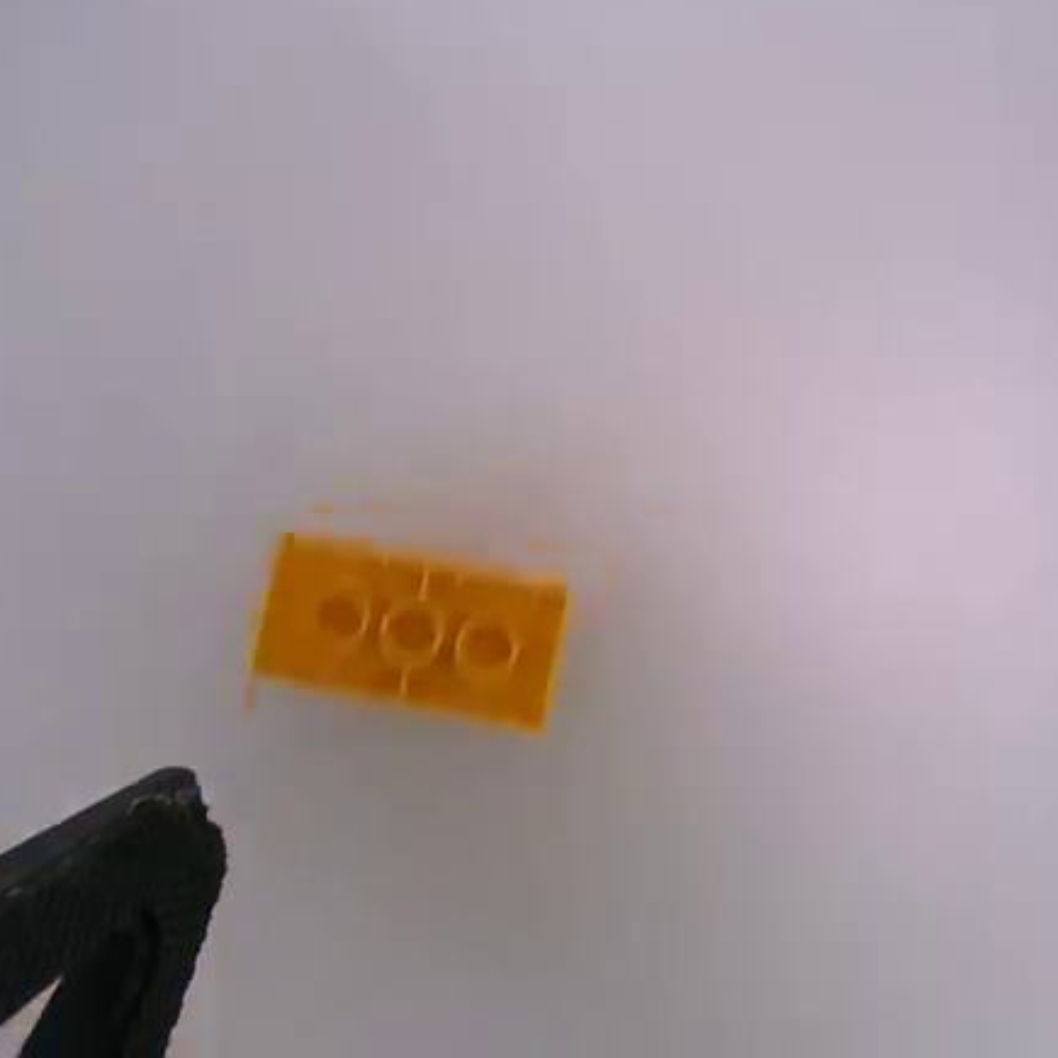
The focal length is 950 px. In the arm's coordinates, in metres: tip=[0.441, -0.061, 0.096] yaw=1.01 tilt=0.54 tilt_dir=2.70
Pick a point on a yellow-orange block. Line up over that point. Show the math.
Yellow-orange block: at (361, 621)
Where the gripper would land: (710, 677)
Gap right in the picture: about -0.072 m
Gap up in the picture: about 0.015 m
Picture right, in the arm's axes = (cos(yaw), sin(yaw)) = (cos(1.01), sin(1.01)) = (0.532, 0.847)
Picture up, in the arm's axes = (-sin(yaw), cos(yaw)) = (-0.847, 0.532)
Move = gap right * picture right + gap up * picture up = -0.072 * (0.532, 0.847) + 0.015 * (-0.847, 0.532) = (-0.051, -0.053) m
Target = tip + move = (0.441, -0.061) + (-0.051, -0.053) = (0.390, -0.114) m
Distance to move = sqrt((-0.051)^2 + (-0.053)^2) = 0.074 m
Already lined up (within 0.02 m)? 0.074 >= 0.02, so no
